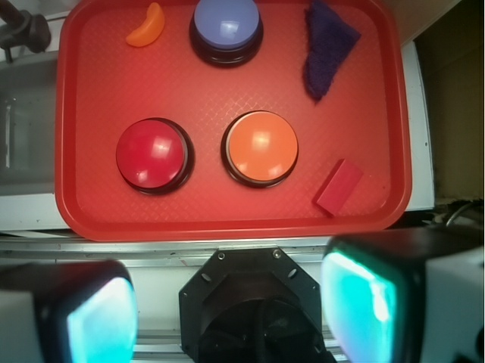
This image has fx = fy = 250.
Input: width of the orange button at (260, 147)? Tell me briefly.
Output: Somewhere near 7.7 cm.
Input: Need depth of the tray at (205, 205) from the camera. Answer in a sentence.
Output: I'd say 29.2 cm.
